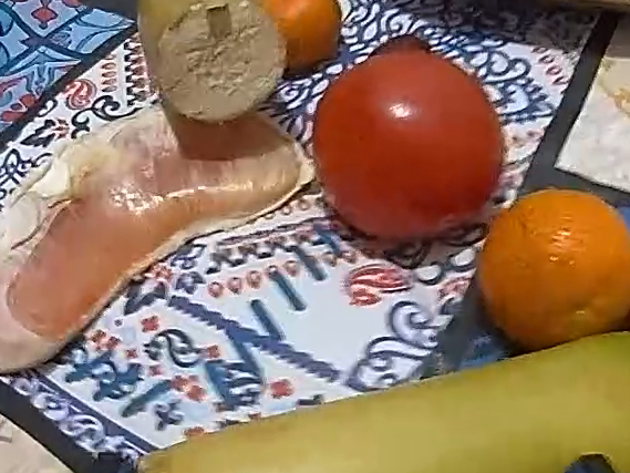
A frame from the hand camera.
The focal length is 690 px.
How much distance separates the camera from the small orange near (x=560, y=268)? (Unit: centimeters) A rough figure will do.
about 14 centimeters
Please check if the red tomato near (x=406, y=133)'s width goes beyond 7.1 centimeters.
nope
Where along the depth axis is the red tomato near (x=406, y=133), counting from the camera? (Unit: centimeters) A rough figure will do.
about 15 centimeters
